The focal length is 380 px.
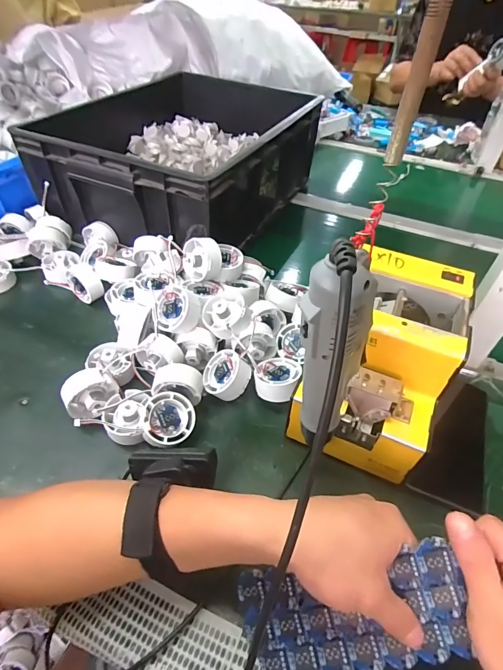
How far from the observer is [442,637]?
0.255 meters

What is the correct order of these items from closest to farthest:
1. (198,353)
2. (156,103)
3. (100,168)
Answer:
(198,353), (100,168), (156,103)

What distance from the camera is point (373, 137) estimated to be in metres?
1.061

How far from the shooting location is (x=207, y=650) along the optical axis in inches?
11.14

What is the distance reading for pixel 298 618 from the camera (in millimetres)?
272

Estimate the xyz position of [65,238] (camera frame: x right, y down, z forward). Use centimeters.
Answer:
(-30.5, -15.7, 61.6)

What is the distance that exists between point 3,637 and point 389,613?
2.681 ft

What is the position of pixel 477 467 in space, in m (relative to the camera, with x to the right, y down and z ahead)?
(0.237, 0.140, 0.396)

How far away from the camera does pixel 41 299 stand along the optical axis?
1.879ft

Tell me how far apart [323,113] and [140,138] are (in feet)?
2.121

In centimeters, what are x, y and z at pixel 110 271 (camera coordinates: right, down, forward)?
(-20.4, -9.1, 54.3)

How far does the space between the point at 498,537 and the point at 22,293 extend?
656 mm

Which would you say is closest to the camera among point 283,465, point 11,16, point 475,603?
point 475,603

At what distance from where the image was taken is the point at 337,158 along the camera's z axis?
98.0 cm

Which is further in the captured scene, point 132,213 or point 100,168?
point 132,213

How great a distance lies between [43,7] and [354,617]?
1.748 m

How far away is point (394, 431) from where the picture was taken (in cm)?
33.5

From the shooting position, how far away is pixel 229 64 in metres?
0.894

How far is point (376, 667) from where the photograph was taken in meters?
0.260

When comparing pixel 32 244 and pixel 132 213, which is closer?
pixel 32 244

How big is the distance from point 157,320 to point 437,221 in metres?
1.098

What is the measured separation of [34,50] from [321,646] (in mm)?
1146

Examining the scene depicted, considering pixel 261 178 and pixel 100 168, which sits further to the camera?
pixel 261 178
